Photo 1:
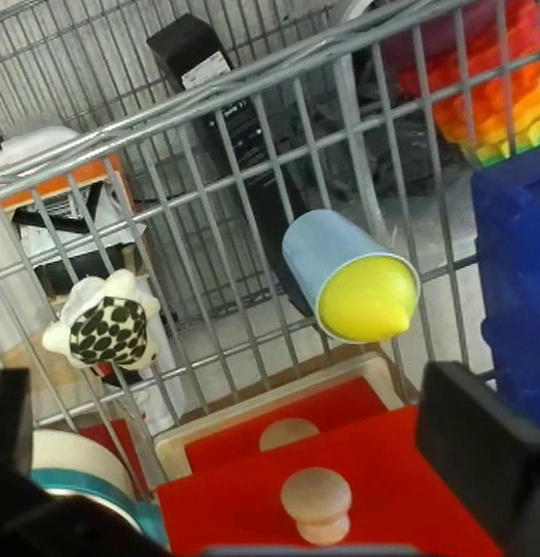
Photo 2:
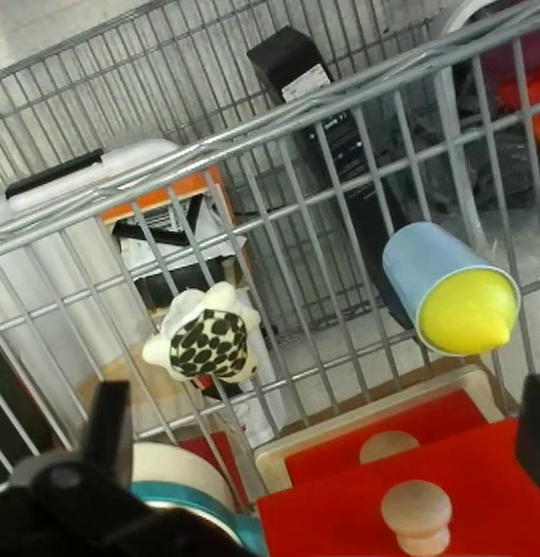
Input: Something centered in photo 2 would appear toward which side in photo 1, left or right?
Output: left
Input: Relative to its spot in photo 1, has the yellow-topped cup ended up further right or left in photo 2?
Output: right
